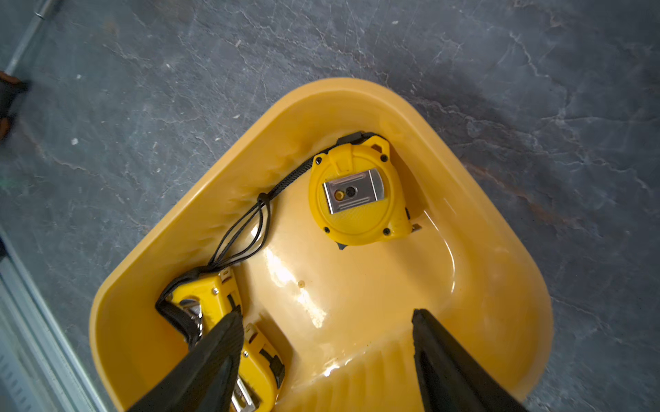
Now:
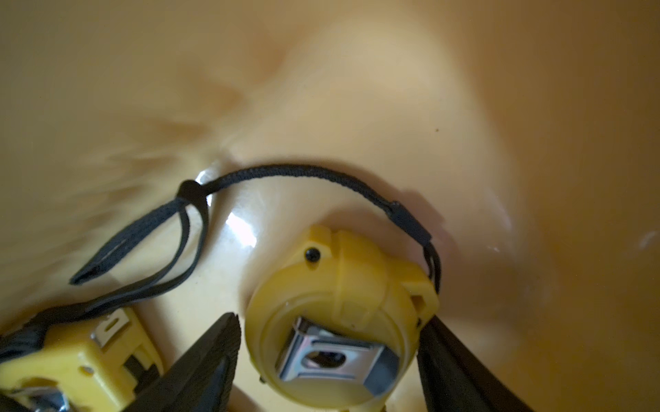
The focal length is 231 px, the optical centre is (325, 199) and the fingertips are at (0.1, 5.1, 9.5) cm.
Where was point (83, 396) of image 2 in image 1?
[209, 308]
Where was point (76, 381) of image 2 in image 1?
[208, 298]
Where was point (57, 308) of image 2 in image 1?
[201, 266]
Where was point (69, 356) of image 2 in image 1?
[208, 283]
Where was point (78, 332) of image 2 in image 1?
[211, 274]
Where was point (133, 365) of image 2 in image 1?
[230, 299]
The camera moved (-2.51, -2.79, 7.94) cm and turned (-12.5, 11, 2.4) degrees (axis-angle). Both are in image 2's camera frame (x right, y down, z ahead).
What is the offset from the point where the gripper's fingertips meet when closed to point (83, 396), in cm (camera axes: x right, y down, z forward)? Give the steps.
Same point in image 1: (209, 308)
Lens distortion: small
Without the rotation = (209, 308) rotated by (12.5, -11, -2.4) degrees = (164, 266)
Parallax in y = 266 - 396 = -130 px
Pixels from centre = 266 - 199 = 67 px
Depth = (focal length * move down - pixels from centre * move ahead) / parallax = (231 * (-2.79) - 67 * 7.94) / (-130) = (-644.49 - 531.98) / (-130) = -1176.47 / (-130) = 9.0 cm
Right of the camera ~ -9.4 cm
Down from the camera ~ 7.1 cm
Offset = (right, down, depth) - fingertips = (-9.4, 7.1, 9.0) - (0.1, 5.1, 9.5) = (-9.5, 2.0, -0.5) cm
Would closing now pinch that exact spot? no
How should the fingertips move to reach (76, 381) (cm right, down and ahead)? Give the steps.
Same point in image 1: (208, 298)
Lens distortion: small
Without the rotation = (208, 298) rotated by (12.5, -11, -2.4) degrees = (161, 256)
Parallax in y = 256 - 381 = -125 px
Pixels from centre = 256 - 199 = 57 px
Depth = (focal length * move down - pixels from centre * move ahead) / parallax = (231 * (-2.79) - 57 * 7.94) / (-125) = (-644.49 - 452.58) / (-125) = -1097.07 / (-125) = 8.8 cm
Right of the camera ~ -9.5 cm
Down from the camera ~ 6.5 cm
Offset = (right, down, depth) - fingertips = (-9.5, 6.5, 8.8) - (0.1, 5.1, 9.5) = (-9.6, 1.4, -0.7) cm
Would closing now pinch that exact spot? no
